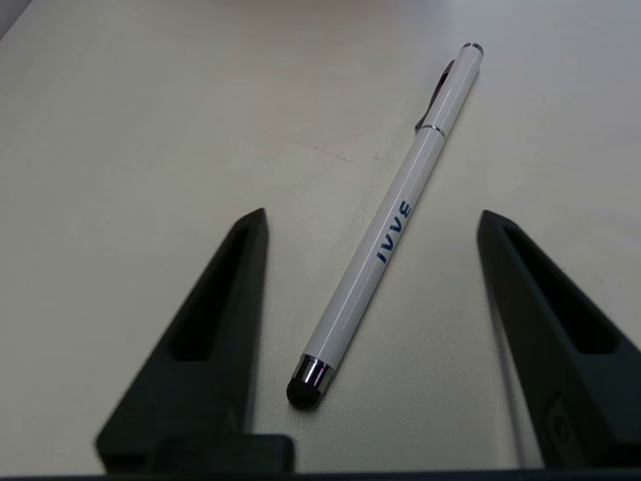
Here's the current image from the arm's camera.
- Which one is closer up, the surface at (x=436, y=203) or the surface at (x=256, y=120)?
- The surface at (x=436, y=203).
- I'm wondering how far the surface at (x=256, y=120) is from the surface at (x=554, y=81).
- 11.2 cm.
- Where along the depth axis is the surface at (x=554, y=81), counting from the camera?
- 15.8 cm.
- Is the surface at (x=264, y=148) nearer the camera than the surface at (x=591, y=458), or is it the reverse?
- The surface at (x=591, y=458).
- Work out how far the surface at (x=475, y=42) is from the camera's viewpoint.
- 17.0 cm.
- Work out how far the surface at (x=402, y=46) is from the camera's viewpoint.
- 17.0 cm.
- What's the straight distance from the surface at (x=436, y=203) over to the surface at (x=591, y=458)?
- 8.1 cm.
